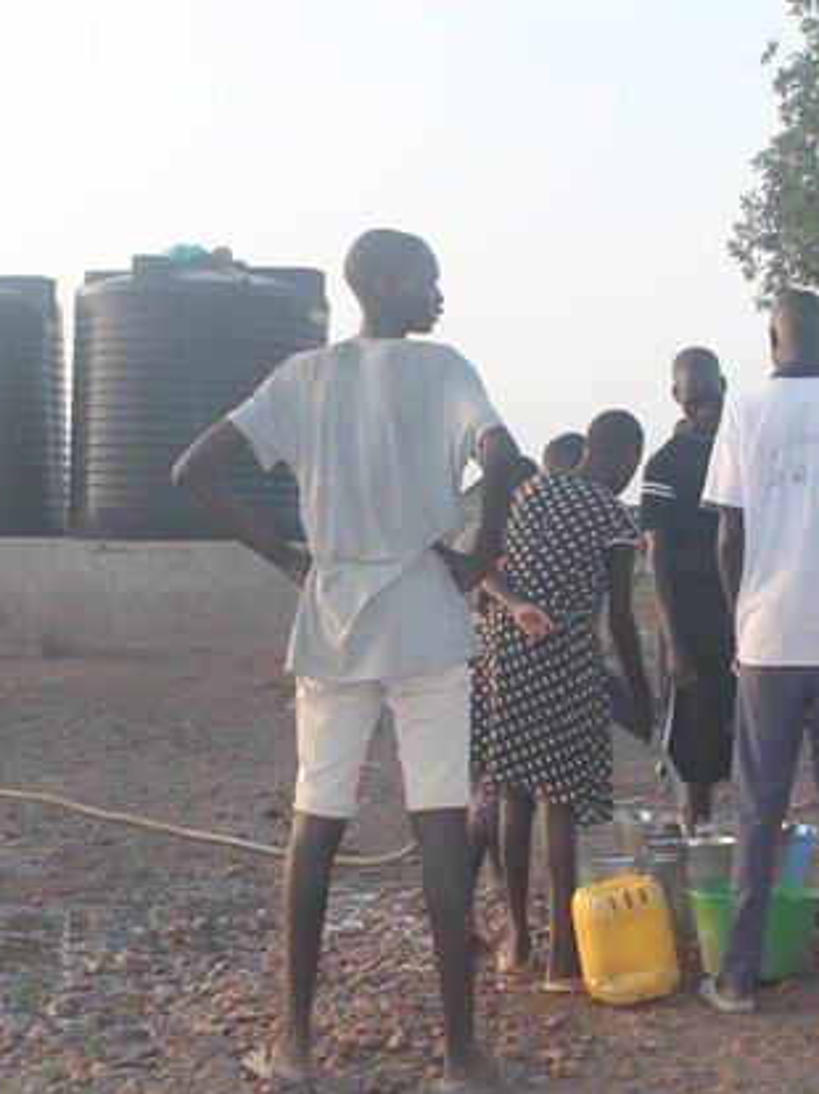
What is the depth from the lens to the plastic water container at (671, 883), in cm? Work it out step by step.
Opposite edges: (669, 836), (680, 947)
True span parallel to the image plane ≈ 30.7 cm
Span in pixels = √((680 - 669)² + (947 - 836)²) = 112 px
Focal length ≈ 1780 px
Depth = focal length · true span / span in pixels = 1780 · 30.7 / 112 = 487.9 cm
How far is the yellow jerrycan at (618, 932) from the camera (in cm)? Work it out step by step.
Opposite edges: (625, 872), (625, 1007)
True span parallel to the image plane ≈ 33.1 cm
Span in pixels = 1007 - 872 = 135 px
Depth = focal length · true span / span in pixels = 1780 · 33.1 / 135 = 436.4 cm
